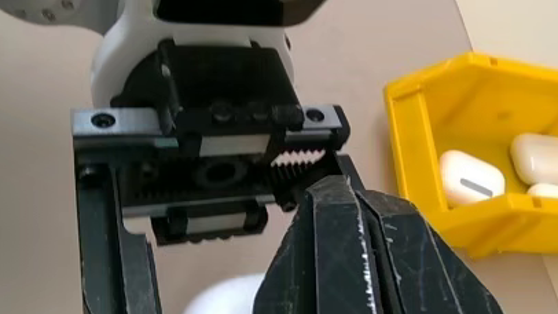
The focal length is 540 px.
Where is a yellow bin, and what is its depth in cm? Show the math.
Location: (469, 102)
Opposite edges: (533, 253), (542, 68)
Span in the image = √((542 − 533)² + (253 − 68)²) = 185 px
Physical span ≈ 12.6 cm
Distance from the camera = focal length × physical span / span in the image = 540 × 12.6 / 185 = 36.8 cm
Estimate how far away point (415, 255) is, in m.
0.07
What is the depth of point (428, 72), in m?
0.36
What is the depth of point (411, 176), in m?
0.35
